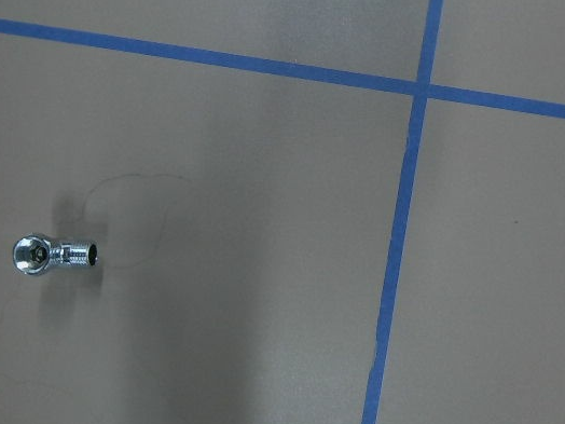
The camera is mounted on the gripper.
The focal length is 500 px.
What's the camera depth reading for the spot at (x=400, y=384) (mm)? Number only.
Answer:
359
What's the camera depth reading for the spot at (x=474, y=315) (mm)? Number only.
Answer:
359
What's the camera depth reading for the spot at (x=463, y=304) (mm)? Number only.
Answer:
359
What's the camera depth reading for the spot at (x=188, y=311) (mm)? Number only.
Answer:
362
